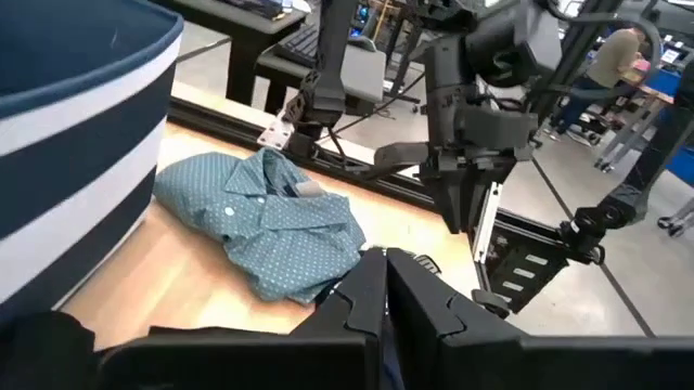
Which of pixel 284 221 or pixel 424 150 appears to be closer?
pixel 424 150

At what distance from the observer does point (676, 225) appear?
3.502m

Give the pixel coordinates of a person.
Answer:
(622,54)

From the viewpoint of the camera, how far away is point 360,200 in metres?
0.671

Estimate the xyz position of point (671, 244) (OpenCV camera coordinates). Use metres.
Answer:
(3.128, 0.445, 3.376)

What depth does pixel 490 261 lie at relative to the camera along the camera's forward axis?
2.551 feet

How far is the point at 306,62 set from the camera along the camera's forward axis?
975 mm

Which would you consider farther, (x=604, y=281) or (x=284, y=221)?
(x=604, y=281)

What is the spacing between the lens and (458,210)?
1.238 feet

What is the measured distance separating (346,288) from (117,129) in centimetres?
28.7

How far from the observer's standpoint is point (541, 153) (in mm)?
4395

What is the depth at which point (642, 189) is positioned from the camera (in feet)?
2.086

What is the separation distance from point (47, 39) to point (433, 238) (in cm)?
60.0

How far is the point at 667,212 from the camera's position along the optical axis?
3.793 metres

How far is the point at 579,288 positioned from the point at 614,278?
48.1 centimetres

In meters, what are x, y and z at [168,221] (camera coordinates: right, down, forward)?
(-0.247, 0.031, 0.477)

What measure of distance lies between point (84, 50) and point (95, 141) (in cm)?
18.7

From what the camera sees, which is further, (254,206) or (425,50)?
(254,206)
